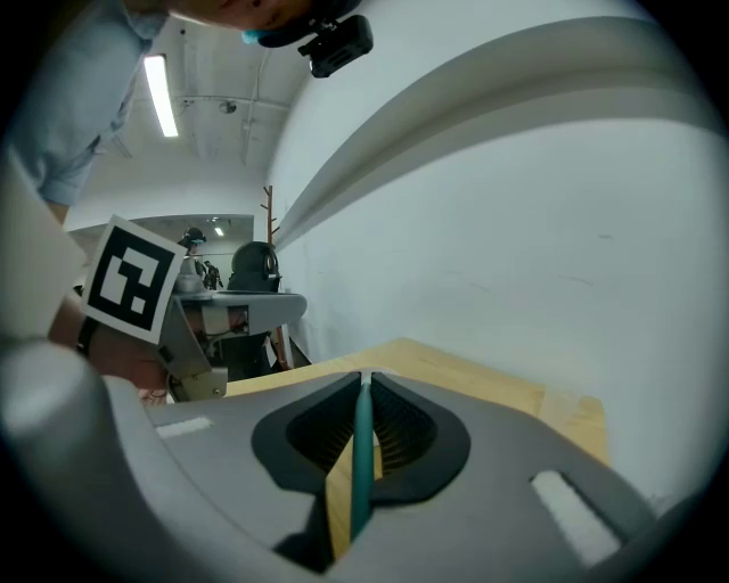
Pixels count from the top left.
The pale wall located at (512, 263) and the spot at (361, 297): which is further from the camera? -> spot at (361, 297)
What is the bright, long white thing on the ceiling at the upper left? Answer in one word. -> Light
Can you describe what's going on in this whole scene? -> A grey gripper with black fingertips holds a thin teal object above a light wooden surface beside a white wall. On the left, a person in a light blue shirt leans in, near a square black-and-white marker attached to some equipment. Farther back there is a dark chair, a wooden coat stand and a ceiling light.
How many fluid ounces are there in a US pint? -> There are 16 US fluid ounces in a US pint.
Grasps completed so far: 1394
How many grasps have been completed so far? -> So far, 1394 grasps have been completed.
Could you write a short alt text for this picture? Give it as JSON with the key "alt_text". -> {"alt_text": "Fisheye view of a grey gripper holding a thin teal object over a wooden surface, with a person in a light blue shirt at the left."}
